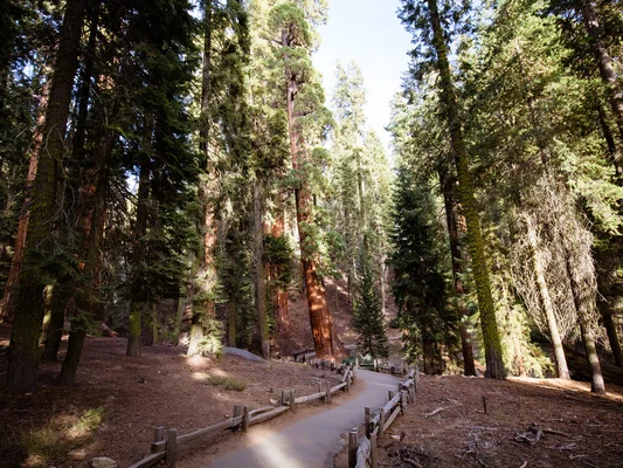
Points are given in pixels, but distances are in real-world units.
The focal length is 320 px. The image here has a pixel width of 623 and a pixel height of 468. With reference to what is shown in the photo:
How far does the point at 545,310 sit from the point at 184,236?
1539 cm

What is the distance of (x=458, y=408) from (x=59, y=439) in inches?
361

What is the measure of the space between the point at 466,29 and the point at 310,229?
1088cm

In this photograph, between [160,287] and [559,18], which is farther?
[559,18]

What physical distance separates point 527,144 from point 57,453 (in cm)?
1659

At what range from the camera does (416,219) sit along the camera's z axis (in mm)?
20267

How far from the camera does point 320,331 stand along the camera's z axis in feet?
55.9

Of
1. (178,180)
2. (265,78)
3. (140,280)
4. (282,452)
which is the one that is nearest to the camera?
(282,452)

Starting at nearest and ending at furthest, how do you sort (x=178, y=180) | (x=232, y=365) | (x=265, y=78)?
(x=178, y=180) → (x=232, y=365) → (x=265, y=78)

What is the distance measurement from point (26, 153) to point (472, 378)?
51.5ft

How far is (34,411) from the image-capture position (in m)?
6.17

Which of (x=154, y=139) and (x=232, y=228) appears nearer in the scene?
(x=154, y=139)

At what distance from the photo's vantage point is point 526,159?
1342 cm

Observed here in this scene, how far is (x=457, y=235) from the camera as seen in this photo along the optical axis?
1874 centimetres

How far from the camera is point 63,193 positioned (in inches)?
287

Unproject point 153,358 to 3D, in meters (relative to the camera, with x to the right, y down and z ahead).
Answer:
(-6.04, 4.76, 12.26)

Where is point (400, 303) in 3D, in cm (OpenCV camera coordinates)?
(564, 442, 2054)

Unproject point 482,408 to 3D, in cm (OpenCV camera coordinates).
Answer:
(459, 470, 872)

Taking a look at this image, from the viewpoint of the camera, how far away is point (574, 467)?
17.1 feet

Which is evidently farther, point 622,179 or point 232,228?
point 232,228

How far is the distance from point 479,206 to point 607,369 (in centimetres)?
872

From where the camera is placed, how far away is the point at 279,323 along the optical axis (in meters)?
26.5

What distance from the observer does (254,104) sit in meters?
17.1
